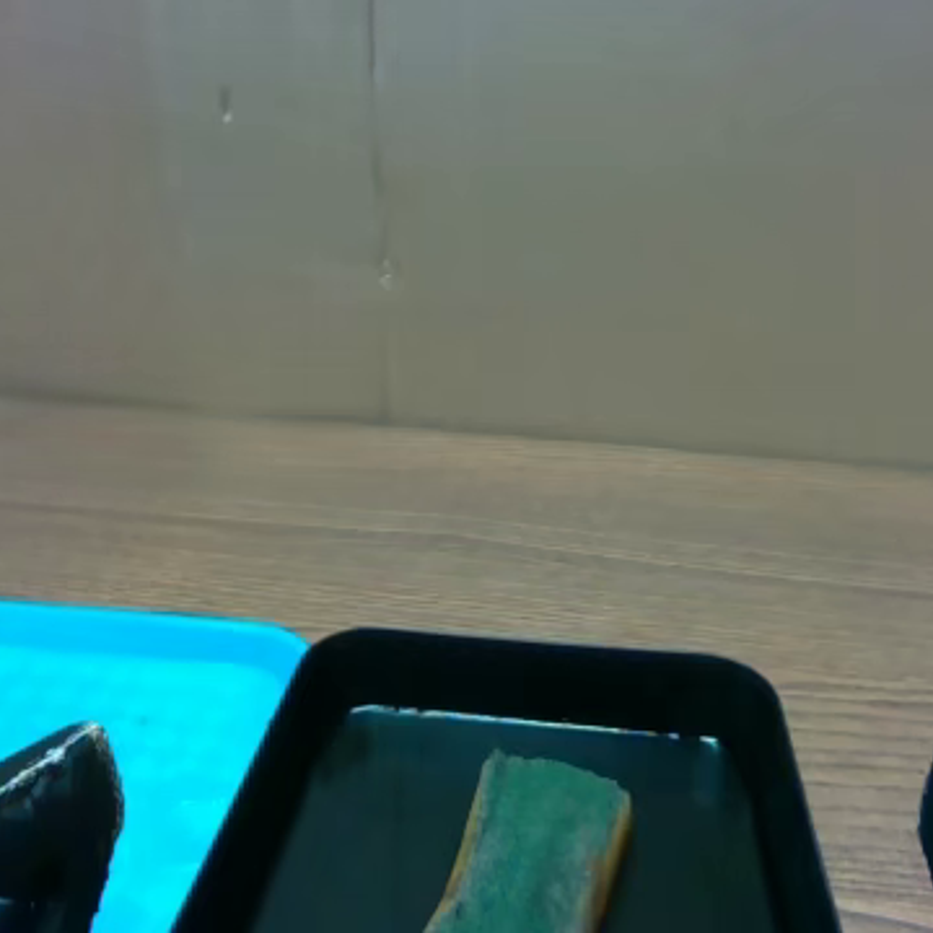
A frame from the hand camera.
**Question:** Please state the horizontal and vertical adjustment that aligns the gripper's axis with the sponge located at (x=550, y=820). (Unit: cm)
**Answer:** right by 1.1 / down by 15.4

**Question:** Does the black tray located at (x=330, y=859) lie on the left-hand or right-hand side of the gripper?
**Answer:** left

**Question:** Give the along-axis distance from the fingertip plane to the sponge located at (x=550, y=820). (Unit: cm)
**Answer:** 13.4

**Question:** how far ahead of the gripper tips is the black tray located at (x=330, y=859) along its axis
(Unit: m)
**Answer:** 0.137

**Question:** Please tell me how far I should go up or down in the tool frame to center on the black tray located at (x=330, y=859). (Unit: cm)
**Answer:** down by 17.7

